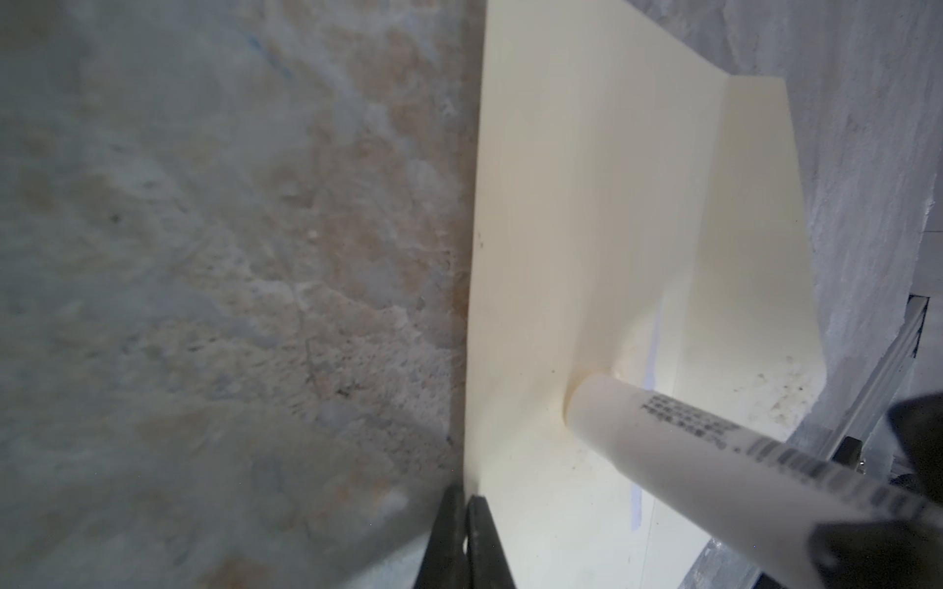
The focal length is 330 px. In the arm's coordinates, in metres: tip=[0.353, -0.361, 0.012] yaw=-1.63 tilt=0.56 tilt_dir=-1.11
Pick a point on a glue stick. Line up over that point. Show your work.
Glue stick: pixel (689, 438)
Where the gripper would land: (451, 501)
Offset right in the image ≈ 0.047 m
Offset up in the image ≈ 0.025 m
Image right, in the arm's axes = (cos(yaw), sin(yaw)) = (cos(-1.63), sin(-1.63)) = (-0.059, -0.998)
Image up, in the arm's axes = (-sin(yaw), cos(yaw)) = (0.998, -0.059)
Move = offset right * image right + offset up * image up = 0.047 * (-0.059, -0.998) + 0.025 * (0.998, -0.059) = (0.022, -0.048) m
Target = tip + move = (0.353, -0.361) + (0.022, -0.048) = (0.375, -0.409) m
Distance to move = sqrt(0.022^2 + (-0.048)^2) = 0.053 m
Lined up to begin with (within 0.02 m)? 0.053 >= 0.02, so no
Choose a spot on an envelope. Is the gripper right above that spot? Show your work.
Envelope: pixel (587, 229)
Where the gripper would land: (451, 501)
Offset right in the image ≈ 0.044 m
Offset up in the image ≈ 0.072 m
Image right, in the arm's axes = (cos(yaw), sin(yaw)) = (cos(-1.63), sin(-1.63)) = (-0.059, -0.998)
Image up, in the arm's axes = (-sin(yaw), cos(yaw)) = (0.998, -0.059)
Move = offset right * image right + offset up * image up = 0.044 * (-0.059, -0.998) + 0.072 * (0.998, -0.059) = (0.069, -0.048) m
Target = tip + move = (0.353, -0.361) + (0.069, -0.048) = (0.422, -0.409) m
Distance to move = sqrt(0.069^2 + (-0.048)^2) = 0.084 m
Lined up (within 0.02 m)? 0.084 >= 0.02, so no
